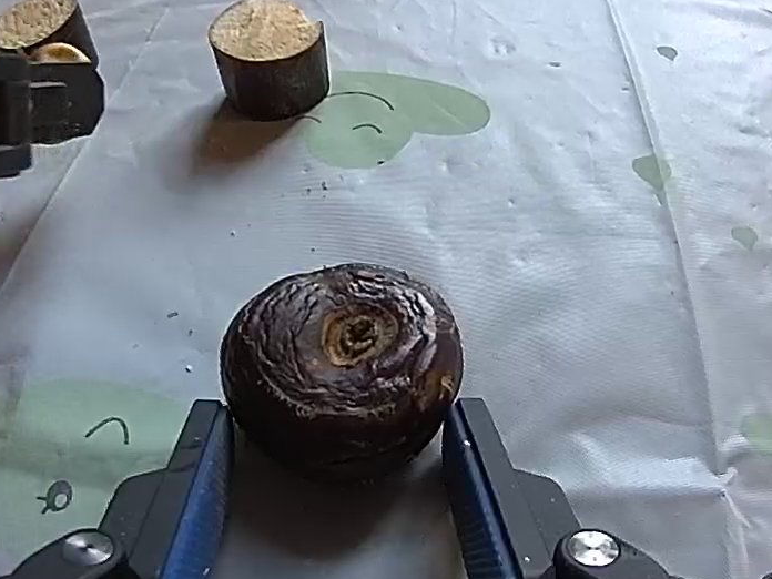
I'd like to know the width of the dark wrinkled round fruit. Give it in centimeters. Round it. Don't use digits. four centimetres
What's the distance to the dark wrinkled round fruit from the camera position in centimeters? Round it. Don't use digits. eleven centimetres
